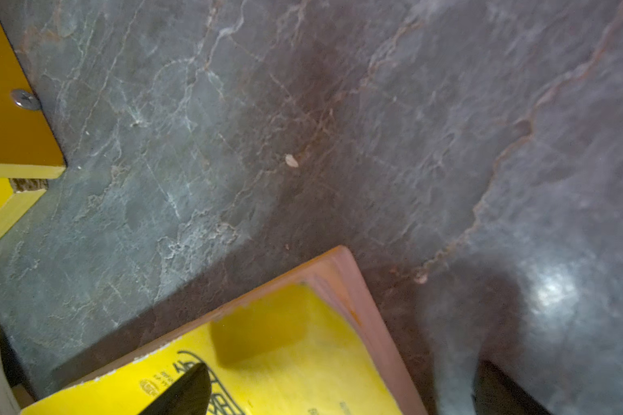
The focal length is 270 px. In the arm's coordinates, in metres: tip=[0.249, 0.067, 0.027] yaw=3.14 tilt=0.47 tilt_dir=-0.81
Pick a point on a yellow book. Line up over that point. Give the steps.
Yellow book: at (306, 409)
Going straight down, the gripper lands at: (335, 380)
Error right in the picture ≈ -0.009 m
Error up in the picture ≈ -0.009 m
Picture right, in the arm's axes = (cos(yaw), sin(yaw)) = (cos(3.14), sin(3.14)) = (-1.000, 0.002)
Picture up, in the arm's axes = (-sin(yaw), cos(yaw)) = (-0.002, -1.000)
Move = error right × picture right + error up × picture up = -0.009 × (-1.000, 0.002) + (-0.009) × (-0.002, -1.000) = (0.009, 0.009) m
New position = tip + move = (0.249, 0.067) + (0.009, 0.009) = (0.258, 0.076) m
Distance to move = √(0.009² + 0.009²) = 0.013 m
Lined up before the move (within 0.02 m)? 0.013 < 0.02, so yes
